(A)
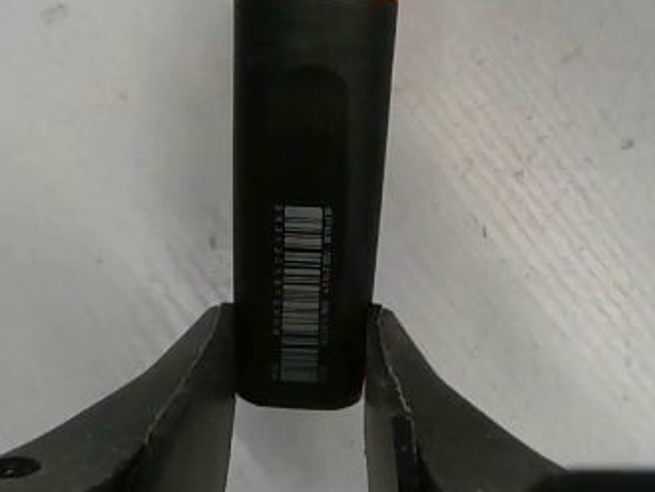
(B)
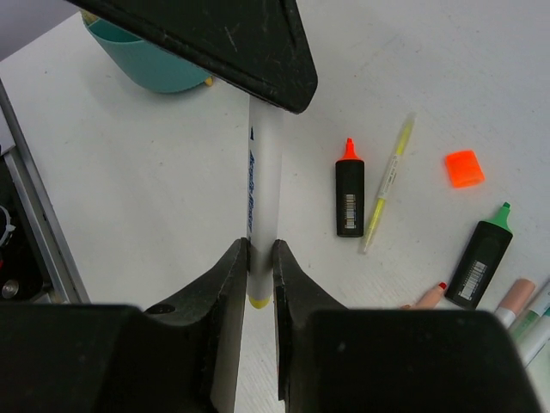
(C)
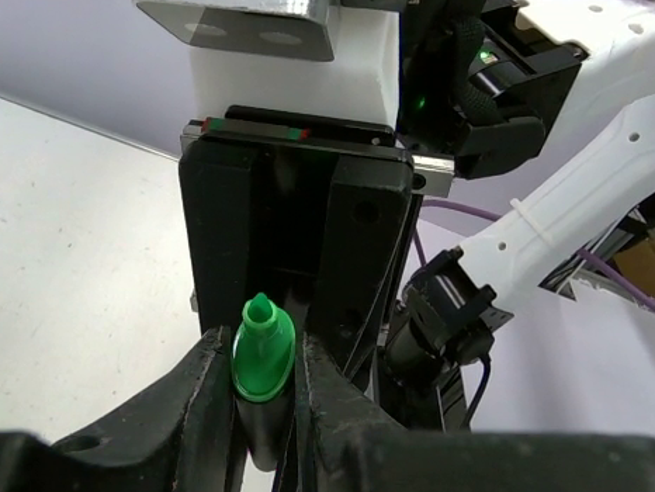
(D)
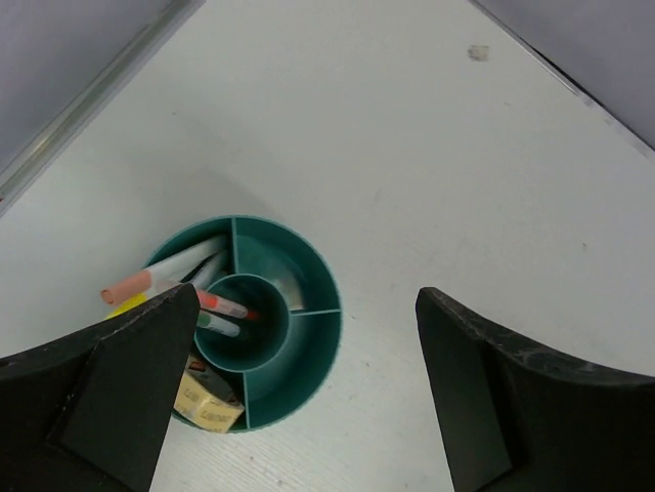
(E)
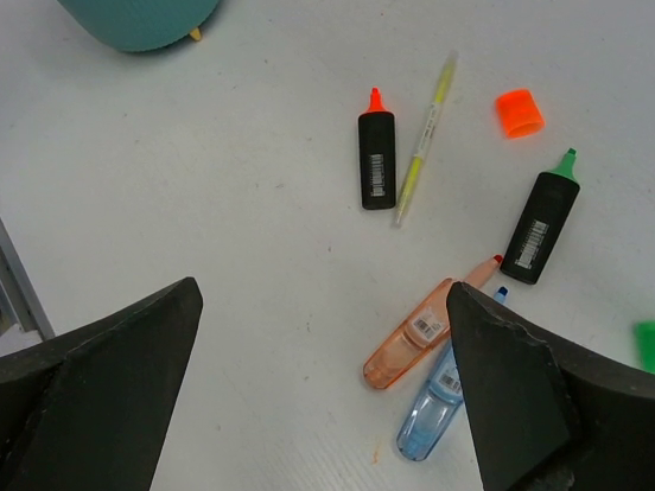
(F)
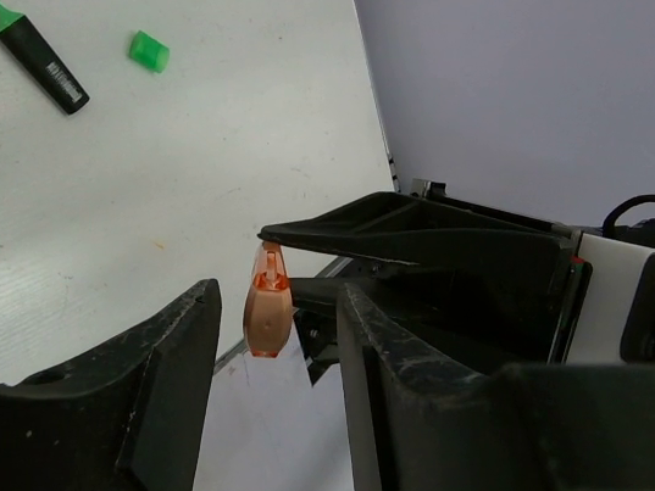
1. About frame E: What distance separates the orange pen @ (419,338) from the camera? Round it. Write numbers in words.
Twenty-eight centimetres.
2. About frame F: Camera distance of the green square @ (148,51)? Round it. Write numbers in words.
Forty-two centimetres.
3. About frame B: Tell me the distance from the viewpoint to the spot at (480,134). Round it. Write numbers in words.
Thirty-two centimetres.
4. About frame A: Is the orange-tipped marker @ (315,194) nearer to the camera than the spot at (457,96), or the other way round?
The orange-tipped marker @ (315,194).
